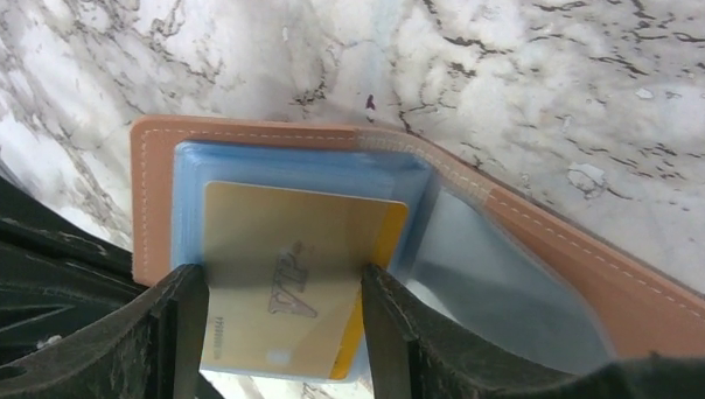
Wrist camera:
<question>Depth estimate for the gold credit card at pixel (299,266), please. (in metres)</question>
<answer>0.143 metres</answer>
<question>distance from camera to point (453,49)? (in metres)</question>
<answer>0.129 metres</answer>
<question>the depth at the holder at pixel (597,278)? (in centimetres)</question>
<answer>12.4 centimetres</answer>
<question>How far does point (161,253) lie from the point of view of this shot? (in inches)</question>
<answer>5.5 inches</answer>
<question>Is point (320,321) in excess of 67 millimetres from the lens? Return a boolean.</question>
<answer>True</answer>
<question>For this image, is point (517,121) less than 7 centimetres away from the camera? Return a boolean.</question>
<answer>False</answer>
